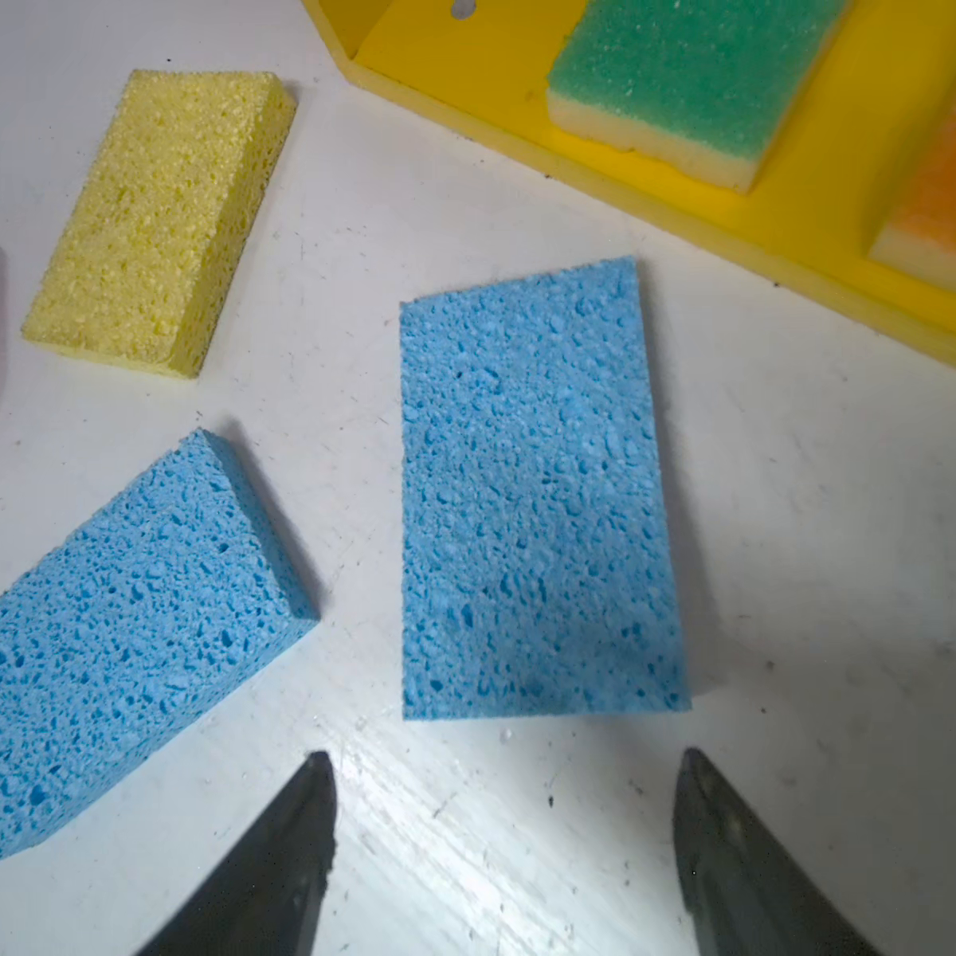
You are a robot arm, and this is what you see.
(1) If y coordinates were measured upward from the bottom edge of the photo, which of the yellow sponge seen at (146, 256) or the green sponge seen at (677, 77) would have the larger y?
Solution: the green sponge
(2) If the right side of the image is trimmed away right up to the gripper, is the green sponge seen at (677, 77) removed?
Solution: yes
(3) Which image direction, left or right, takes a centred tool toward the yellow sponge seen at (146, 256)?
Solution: left
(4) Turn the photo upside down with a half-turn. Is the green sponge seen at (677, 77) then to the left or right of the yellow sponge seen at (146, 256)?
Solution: left
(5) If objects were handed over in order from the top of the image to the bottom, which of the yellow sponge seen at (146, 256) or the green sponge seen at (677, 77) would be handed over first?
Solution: the green sponge
